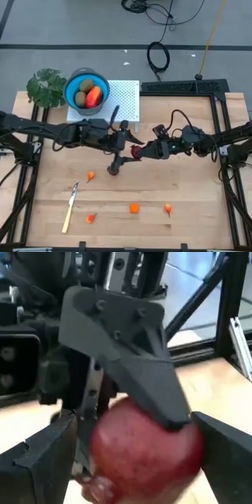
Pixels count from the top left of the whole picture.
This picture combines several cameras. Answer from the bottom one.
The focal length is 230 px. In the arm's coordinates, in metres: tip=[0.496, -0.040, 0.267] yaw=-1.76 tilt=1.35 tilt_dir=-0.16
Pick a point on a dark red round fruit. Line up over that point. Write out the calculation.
Dark red round fruit: pixel (146, 454)
Going straight down, the gripper lands at: (131, 419)
Error right in the image ≈ 0.004 m
Error up in the image ≈ -0.030 m
Image right, in the arm's axes = (cos(yaw), sin(yaw)) = (cos(-1.76), sin(-1.76)) = (-0.188, -0.982)
Image up, in the arm's axes = (-sin(yaw), cos(yaw)) = (0.982, -0.188)
Move = error right · image right + error up · image up = 0.004 · (-0.188, -0.982) + (-0.030) · (0.982, -0.188) = (-0.030, 0.002) m
Target = tip + move = (0.496, -0.040) + (-0.030, 0.002) = (0.466, -0.038) m
Distance to move = √((-0.030)² + 0.002²) = 0.030 m
Lined up before the move (within 0.02 m)? 0.030 ≥ 0.02, so no
